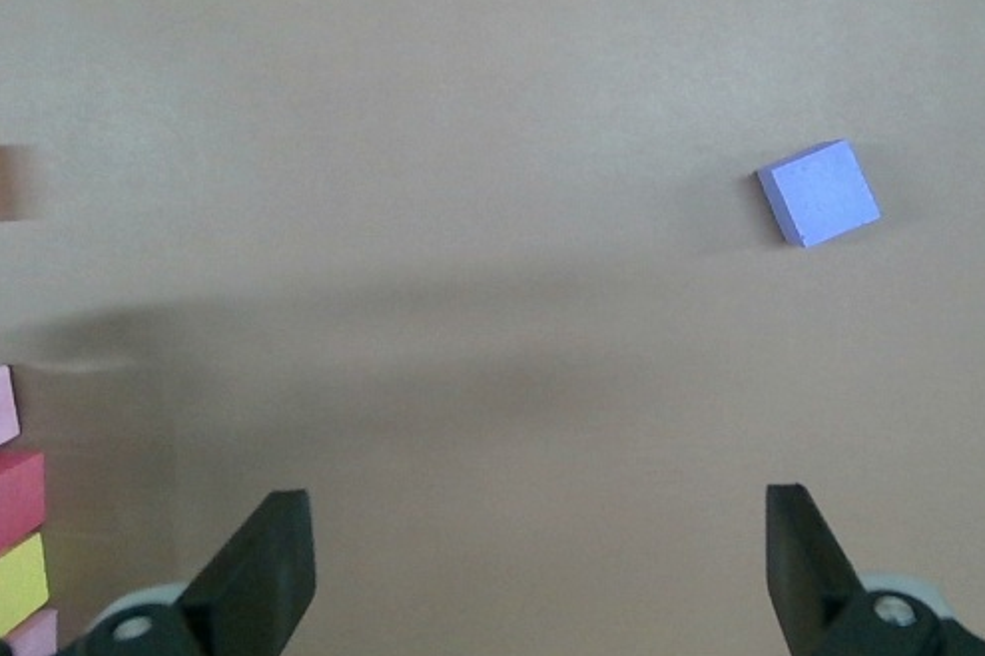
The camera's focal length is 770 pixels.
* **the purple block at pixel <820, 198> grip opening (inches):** 3
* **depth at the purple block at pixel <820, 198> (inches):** 22
